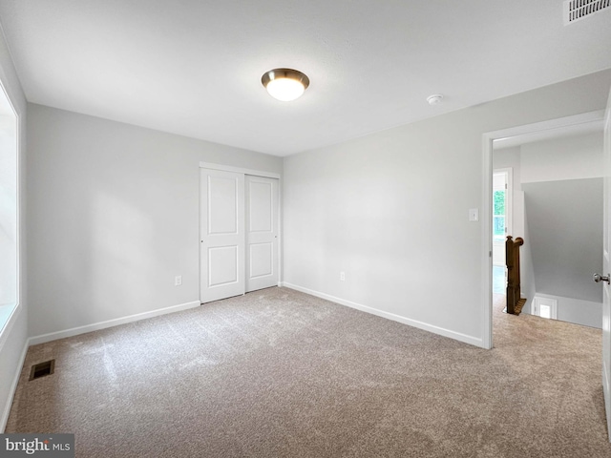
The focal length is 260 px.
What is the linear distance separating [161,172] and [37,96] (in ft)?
4.14

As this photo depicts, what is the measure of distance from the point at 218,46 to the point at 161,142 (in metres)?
2.16

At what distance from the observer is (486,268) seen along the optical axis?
2570 mm

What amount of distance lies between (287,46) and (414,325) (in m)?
3.07

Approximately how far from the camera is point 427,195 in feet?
9.80

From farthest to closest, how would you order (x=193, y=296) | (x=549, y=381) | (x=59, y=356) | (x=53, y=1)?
1. (x=193, y=296)
2. (x=59, y=356)
3. (x=549, y=381)
4. (x=53, y=1)

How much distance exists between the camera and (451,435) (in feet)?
5.00

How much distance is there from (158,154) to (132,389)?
2690 millimetres

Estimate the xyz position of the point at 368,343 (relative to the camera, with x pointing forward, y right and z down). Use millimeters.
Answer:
(2676, 648, 1174)

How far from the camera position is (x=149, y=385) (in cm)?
200

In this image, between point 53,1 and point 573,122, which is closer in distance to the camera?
point 53,1

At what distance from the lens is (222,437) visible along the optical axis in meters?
1.52

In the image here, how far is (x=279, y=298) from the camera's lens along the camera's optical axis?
13.7ft

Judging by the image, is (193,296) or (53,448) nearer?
(53,448)

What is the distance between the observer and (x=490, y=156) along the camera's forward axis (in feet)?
8.36

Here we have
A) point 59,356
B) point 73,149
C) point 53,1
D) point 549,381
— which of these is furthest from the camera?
point 73,149

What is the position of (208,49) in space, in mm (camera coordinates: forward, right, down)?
(1744, -644, -1197)

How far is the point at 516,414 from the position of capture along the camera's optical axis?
1689 millimetres

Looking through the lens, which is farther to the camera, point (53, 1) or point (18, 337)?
point (18, 337)

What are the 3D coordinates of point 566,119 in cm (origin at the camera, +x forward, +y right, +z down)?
(215, 214, -90)

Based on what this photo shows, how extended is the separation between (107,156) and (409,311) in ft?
13.1

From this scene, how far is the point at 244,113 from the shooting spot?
2.82 metres

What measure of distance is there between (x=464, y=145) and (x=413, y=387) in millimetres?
2323
